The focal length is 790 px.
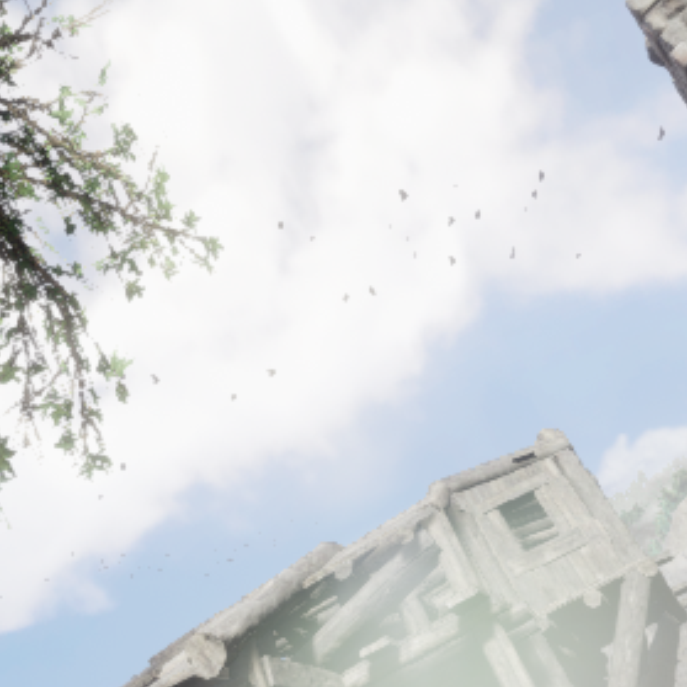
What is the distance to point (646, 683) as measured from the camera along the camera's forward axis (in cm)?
1280

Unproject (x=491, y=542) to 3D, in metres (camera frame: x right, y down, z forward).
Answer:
(2.61, 3.59, 13.43)

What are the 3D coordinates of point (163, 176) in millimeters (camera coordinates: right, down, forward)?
(-625, -537, 2986)

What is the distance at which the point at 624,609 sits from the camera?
465 inches

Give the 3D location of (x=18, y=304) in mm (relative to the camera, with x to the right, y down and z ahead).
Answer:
(-1075, -93, 2748)

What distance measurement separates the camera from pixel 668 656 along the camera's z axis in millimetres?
15103

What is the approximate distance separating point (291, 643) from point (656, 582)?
841cm

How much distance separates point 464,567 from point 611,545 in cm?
301

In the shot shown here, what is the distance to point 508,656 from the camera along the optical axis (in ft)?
33.3

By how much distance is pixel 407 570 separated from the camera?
11307 millimetres

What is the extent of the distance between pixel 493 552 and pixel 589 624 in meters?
2.67

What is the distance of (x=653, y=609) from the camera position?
14717 millimetres

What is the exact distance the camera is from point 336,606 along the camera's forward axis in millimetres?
16683

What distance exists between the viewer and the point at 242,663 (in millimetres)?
9200

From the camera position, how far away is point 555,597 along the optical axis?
40.9 feet
